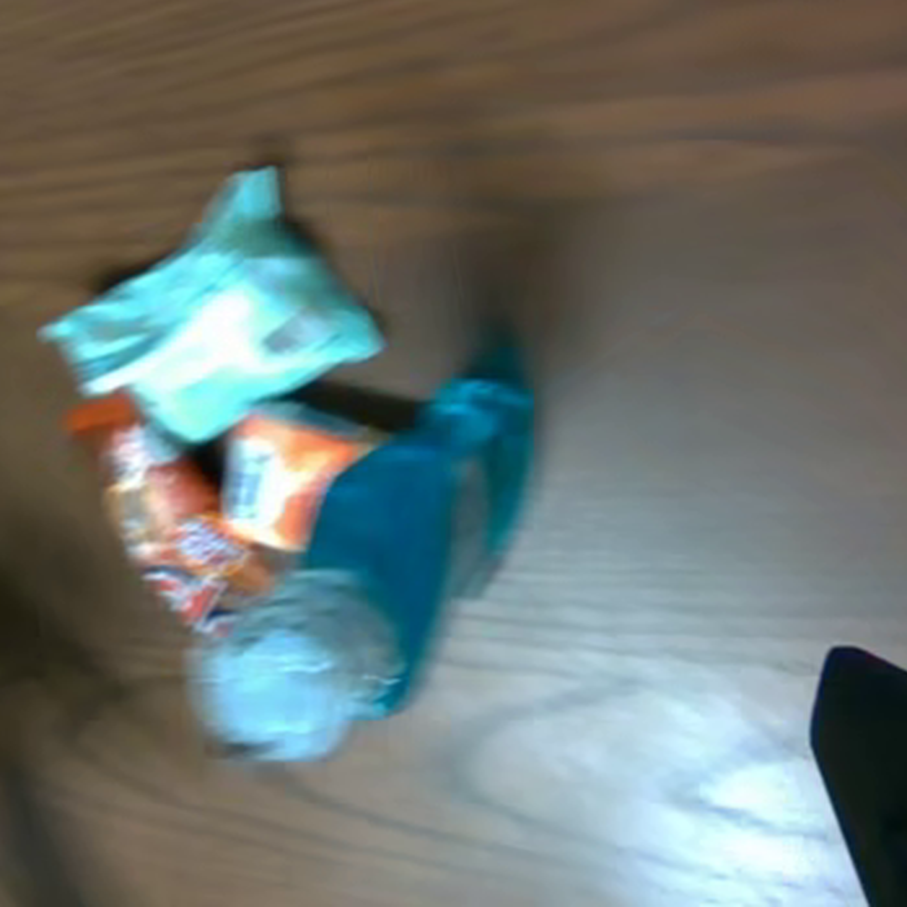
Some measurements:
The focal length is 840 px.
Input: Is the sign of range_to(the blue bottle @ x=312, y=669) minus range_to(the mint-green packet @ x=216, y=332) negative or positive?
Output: Negative
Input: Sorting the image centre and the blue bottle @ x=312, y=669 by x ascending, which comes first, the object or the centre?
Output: The object
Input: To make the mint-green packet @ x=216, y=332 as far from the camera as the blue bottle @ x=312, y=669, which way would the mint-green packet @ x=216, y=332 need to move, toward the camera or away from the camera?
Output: Toward the camera
